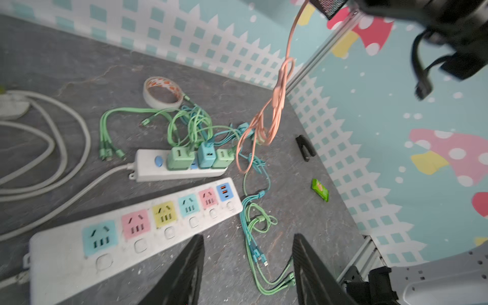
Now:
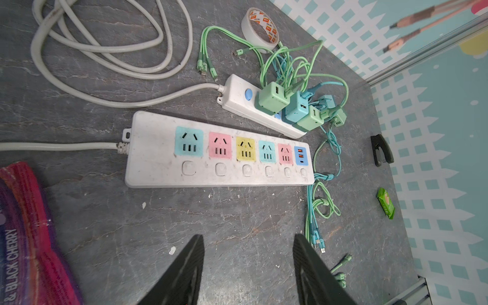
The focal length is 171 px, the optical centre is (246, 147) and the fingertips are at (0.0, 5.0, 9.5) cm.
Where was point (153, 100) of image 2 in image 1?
[53, 211]
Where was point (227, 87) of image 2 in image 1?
[135, 164]
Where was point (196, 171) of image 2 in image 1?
[112, 261]
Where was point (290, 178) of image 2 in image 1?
[217, 217]
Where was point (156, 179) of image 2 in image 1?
[67, 291]
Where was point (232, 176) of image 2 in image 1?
[154, 246]
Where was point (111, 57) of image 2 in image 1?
out of view
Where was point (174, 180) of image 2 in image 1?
[89, 281]
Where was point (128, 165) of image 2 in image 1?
[32, 293]
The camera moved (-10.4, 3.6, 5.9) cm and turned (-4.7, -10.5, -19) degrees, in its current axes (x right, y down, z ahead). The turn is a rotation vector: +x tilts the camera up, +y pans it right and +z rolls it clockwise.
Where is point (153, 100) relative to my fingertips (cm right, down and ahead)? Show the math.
In image 1: (53, 211)
Lens distortion: small
With the camera's turn undone = (53, 211) rotated by (4.7, 10.5, 19) degrees = (108, 137)
Disparity in x = 108 - 153 = -45 px
Pixels from centre = 108 - 246 = -138 px
Depth = (focal length * move right - pixels from centre * move ahead) / disparity = (171 * (-10.4) - (-138) * 5.9) / (-45) = (-1778.4 - (-814.2)) / (-45) = -964.2 / (-45) = 21.4 cm
Right of the camera ~ -11.6 cm
Down from the camera ~ -5.6 cm
Offset = (right, down, depth) - fingertips = (-11.6, -5.6, 21.4) - (0.0, 5.0, 9.5) = (-11.6, -10.6, 11.9) cm
Between the fingers? no
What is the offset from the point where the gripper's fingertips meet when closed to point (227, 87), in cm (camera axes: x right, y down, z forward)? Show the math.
In image 1: (135, 164)
Lens distortion: small
With the camera's turn undone = (135, 164) rotated by (4.7, 10.5, 19) degrees = (177, 120)
Disparity in x = 177 - 227 = -50 px
Pixels from centre = 177 - 246 = -69 px
Depth = (focal length * move right - pixels from centre * move ahead) / disparity = (171 * (-10.4) - (-69) * 5.9) / (-50) = (-1778.4 - (-407.1)) / (-50) = -1371.3 / (-50) = 27.4 cm
Right of the camera ~ -3.0 cm
Down from the camera ~ -9.1 cm
Offset = (right, down, depth) - fingertips = (-3.0, -9.1, 27.4) - (0.0, 5.0, 9.5) = (-3.0, -14.1, 17.9) cm
Between the fingers? no
